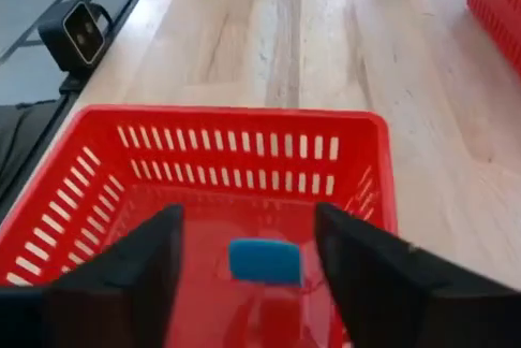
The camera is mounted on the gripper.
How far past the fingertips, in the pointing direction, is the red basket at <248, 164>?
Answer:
7.4 centimetres.
